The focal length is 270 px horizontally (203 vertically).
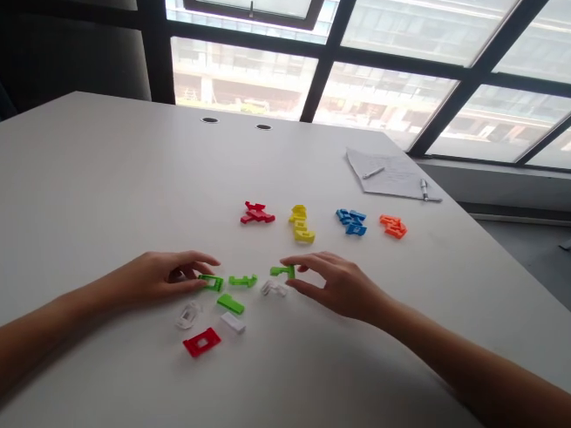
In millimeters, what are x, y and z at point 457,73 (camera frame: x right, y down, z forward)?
(918, -1001, 1620)

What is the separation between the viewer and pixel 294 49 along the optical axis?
1357mm

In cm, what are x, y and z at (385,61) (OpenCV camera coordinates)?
(49.8, -102.4, 149.2)

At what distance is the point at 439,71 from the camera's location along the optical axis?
1.586 metres

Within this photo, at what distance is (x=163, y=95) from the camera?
60.20 inches

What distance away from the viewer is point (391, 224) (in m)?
0.599

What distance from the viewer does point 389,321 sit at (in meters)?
0.313

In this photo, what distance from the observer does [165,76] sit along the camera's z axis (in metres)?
1.456

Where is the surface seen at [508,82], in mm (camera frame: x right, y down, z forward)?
(1211, -954, 1667)

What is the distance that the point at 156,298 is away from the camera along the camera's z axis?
0.308m

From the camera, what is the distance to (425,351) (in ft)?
1.017

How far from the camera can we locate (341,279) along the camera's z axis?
1.084 ft
